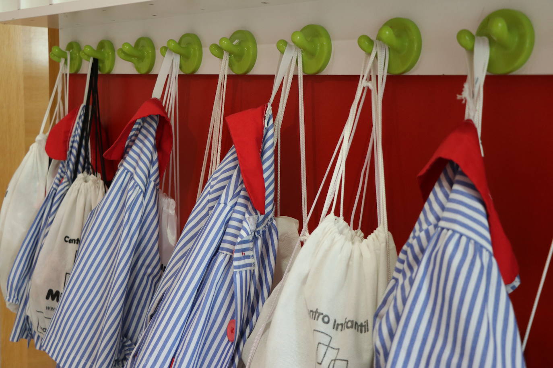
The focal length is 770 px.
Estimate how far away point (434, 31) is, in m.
1.080
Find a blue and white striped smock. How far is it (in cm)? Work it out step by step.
Position in the image: (39, 237)
Opposite edges: (11, 340), (82, 105)
Size in the image = √((82 − 11)² + (340 − 105)²) = 245 px
Actual size ≈ 47.7 cm
Distance from the camera = focal length × actual size ÷ size in the image = 770 × 47.7 ÷ 245 = 149.9 cm
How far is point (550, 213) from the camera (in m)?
1.051
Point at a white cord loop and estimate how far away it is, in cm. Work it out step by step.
Position in the image: (285, 91)
Opposite edges: (277, 215), (290, 43)
Size in the image = √((290 − 277)² + (215 − 43)²) = 172 px
Actual size ≈ 26.6 cm
Distance from the camera = focal length × actual size ÷ size in the image = 770 × 26.6 ÷ 172 = 119.1 cm
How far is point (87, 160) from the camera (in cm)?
147.6
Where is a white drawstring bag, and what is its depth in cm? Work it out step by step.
Position in the image: (173, 164)
Opposite edges: (163, 270), (171, 52)
Size in the image = √((171 − 163)² + (270 − 52)²) = 218 px
Actual size ≈ 39.6 cm
Distance from the camera = focal length × actual size ÷ size in the image = 770 × 39.6 ÷ 218 = 139.9 cm
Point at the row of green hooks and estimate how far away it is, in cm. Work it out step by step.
Position in the image: (318, 48)
Opposite edges: (50, 55), (531, 38)
Size in the image = √((531 − 50)² + (55 − 38)²) = 481 px
Actual size ≈ 73.3 cm
Distance from the camera = focal length × actual size ÷ size in the image = 770 × 73.3 ÷ 481 = 117.3 cm
